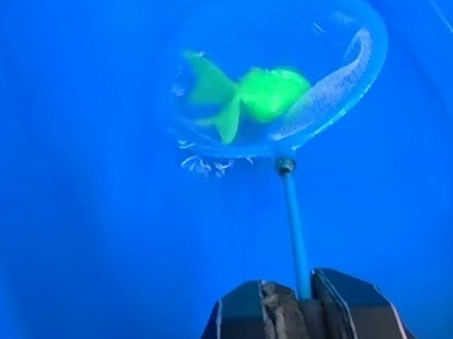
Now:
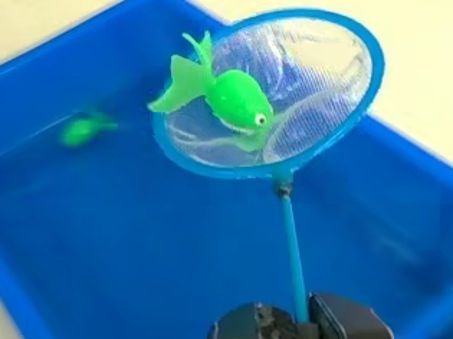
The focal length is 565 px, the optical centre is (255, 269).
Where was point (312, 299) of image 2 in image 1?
on the gripper
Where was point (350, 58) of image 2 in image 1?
moved
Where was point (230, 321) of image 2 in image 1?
on the gripper
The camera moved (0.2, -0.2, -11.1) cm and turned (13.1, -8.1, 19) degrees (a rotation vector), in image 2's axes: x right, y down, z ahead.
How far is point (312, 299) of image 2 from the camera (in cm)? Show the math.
Same point in image 1: it moves with the camera, so can't triangulate
Depth by eye: about 8.8 cm
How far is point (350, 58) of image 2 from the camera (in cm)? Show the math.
Same point in image 1: it moved, so can't triangulate
Depth by eye: about 18.8 cm
